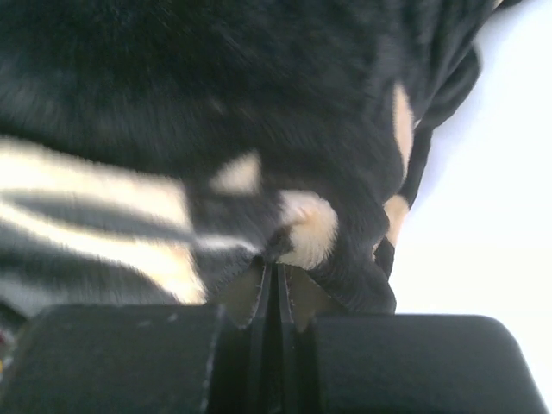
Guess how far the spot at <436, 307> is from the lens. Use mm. 378 millimetres
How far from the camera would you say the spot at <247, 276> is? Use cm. 10.3 centimetres
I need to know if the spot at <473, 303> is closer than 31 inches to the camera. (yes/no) Yes
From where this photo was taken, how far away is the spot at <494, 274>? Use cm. 35.3 centimetres
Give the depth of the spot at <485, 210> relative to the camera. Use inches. 14.0 inches
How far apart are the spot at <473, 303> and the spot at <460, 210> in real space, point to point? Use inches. 4.0 inches
